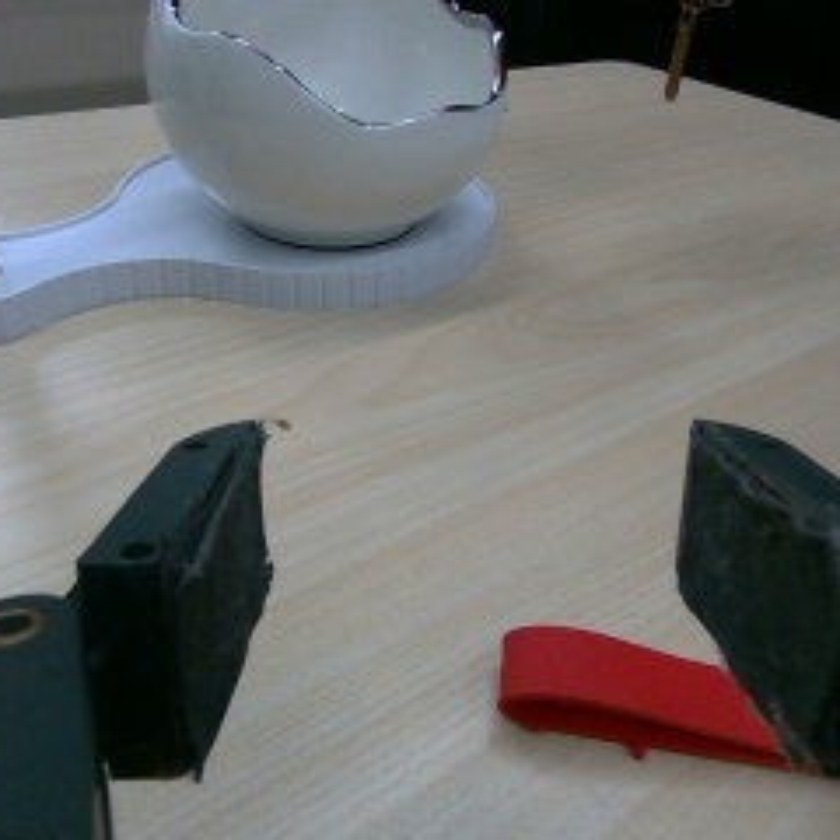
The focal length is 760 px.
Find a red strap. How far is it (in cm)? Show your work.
Location: (589, 687)
Edges: (631, 755), (659, 651)
Span in the image = √((659 − 631)² + (755 − 651)²) = 108 px
Physical span ≈ 2.1 cm
Distance = focal length × physical span ÷ span in the image = 760 × 2.1 ÷ 108 = 14.8 cm
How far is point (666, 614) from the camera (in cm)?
18.0
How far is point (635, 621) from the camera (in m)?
0.177
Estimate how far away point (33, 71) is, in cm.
151.0
